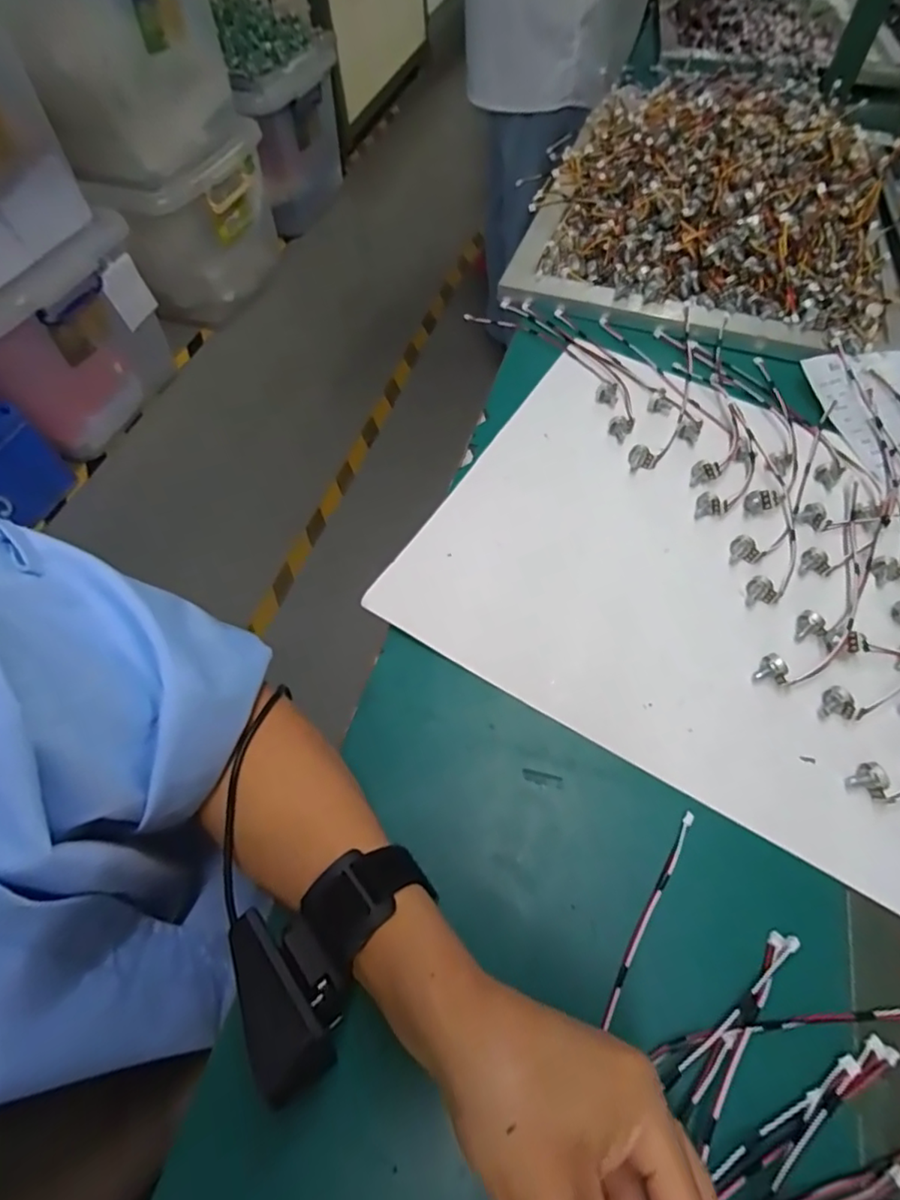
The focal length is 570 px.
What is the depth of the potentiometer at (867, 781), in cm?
34.5
